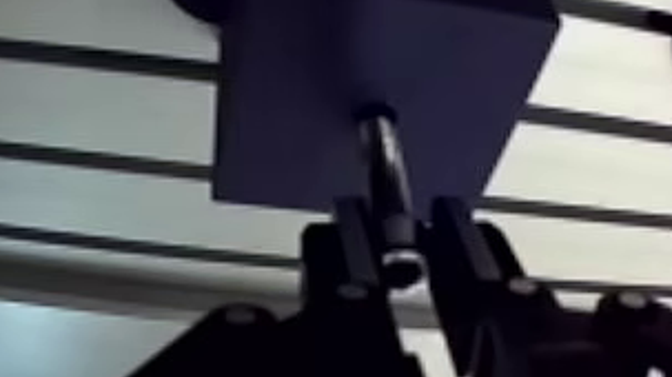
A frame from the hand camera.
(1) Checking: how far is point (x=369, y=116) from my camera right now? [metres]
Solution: 0.208 m.
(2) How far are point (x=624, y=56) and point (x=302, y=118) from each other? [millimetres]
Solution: 143 mm.
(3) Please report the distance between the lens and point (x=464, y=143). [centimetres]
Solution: 22.1 cm.
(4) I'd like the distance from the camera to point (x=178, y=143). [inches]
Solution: 12.3 in.
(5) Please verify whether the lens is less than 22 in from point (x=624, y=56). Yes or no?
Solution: Yes.
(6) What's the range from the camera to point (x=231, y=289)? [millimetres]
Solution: 379 mm.
